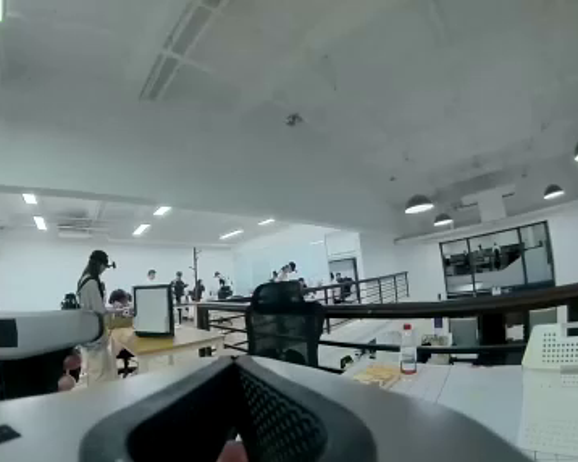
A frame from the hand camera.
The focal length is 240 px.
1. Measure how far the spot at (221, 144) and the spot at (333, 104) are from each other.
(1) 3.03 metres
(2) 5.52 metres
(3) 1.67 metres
3
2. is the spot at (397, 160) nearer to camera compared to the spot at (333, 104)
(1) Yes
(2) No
2
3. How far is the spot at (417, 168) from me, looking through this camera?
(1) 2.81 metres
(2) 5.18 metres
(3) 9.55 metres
2
